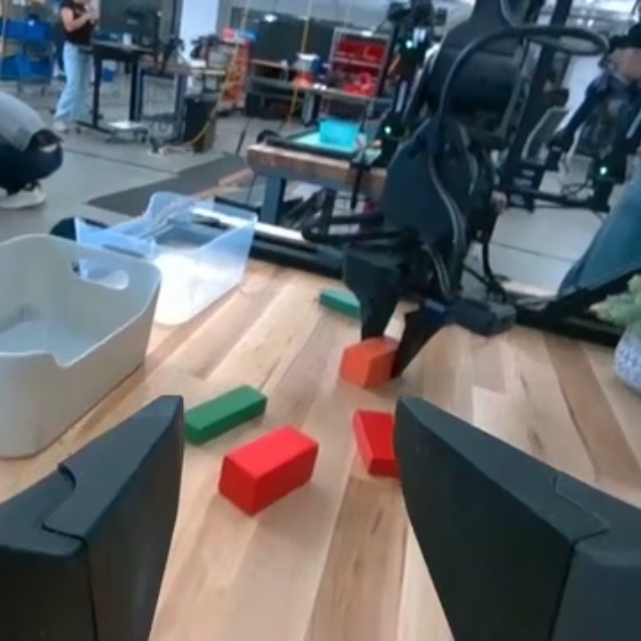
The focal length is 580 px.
**Which word wrongly describes where the red block at (267, 469) is relative to the coral block at (367, 358), right or left?**
Right

**Which side of the red block at (267, 469) is the coral block at (367, 358) not on, right or left?**
Left

